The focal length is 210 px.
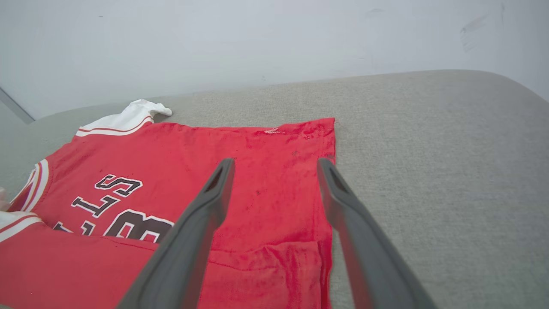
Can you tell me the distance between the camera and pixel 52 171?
0.282m

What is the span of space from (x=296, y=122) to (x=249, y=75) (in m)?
0.340

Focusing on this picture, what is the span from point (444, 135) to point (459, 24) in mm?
372

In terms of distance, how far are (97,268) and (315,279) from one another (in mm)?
186

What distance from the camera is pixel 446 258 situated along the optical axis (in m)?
0.149

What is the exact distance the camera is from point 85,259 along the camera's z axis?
0.599ft

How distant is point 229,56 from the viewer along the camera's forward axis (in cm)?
53.7

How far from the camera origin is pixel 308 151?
0.234m

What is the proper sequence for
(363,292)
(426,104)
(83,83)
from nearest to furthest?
(363,292), (426,104), (83,83)

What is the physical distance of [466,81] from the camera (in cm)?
31.1

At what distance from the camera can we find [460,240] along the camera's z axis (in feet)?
0.508

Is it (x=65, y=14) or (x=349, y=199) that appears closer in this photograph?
(x=349, y=199)

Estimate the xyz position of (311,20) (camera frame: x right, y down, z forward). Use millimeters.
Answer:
(83, -291, 461)

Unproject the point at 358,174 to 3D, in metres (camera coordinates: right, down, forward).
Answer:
(0.086, 0.022, 0.210)

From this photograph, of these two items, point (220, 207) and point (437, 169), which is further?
point (437, 169)

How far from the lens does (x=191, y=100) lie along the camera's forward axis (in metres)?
0.408

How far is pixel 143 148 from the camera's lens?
295 mm

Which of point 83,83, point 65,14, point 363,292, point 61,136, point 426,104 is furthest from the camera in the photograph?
point 83,83

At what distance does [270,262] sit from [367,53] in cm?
51.0

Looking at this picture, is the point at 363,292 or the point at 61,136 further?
the point at 61,136

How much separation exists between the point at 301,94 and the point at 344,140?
137 mm

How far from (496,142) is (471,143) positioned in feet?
0.088

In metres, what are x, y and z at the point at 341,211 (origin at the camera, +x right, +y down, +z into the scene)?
(0.025, 0.022, 0.077)
